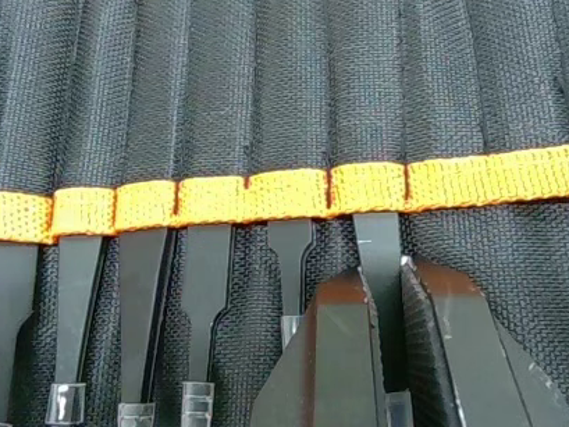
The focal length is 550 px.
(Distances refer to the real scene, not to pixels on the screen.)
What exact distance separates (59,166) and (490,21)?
3.74 inches

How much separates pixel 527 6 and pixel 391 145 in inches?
1.62

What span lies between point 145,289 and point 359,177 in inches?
1.84

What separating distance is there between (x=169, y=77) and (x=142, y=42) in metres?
0.013

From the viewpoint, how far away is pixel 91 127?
0.121 m

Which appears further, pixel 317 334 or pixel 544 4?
pixel 544 4

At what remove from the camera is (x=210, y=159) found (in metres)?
0.112

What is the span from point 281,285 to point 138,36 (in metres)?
0.069

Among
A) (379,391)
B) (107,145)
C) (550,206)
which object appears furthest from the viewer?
(107,145)

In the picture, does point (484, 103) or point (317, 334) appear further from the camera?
point (484, 103)

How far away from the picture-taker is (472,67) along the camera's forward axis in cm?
10.6

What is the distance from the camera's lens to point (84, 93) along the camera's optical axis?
124 mm

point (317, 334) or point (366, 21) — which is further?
point (366, 21)

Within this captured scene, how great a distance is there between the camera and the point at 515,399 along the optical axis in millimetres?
61

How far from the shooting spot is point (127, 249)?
0.370 ft

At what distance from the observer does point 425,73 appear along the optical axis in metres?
0.111

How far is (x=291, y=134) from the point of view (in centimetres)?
11.3

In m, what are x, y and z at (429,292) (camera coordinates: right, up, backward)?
(0.022, -0.012, -0.081)

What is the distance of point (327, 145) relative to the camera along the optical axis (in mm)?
111

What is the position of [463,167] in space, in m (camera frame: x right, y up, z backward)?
(0.034, 0.009, -0.101)

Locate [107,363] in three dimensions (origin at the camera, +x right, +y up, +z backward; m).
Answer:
(-0.034, -0.029, -0.109)

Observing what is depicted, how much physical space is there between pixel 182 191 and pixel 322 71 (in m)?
0.038

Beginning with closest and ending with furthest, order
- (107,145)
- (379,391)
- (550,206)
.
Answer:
(379,391) → (550,206) → (107,145)
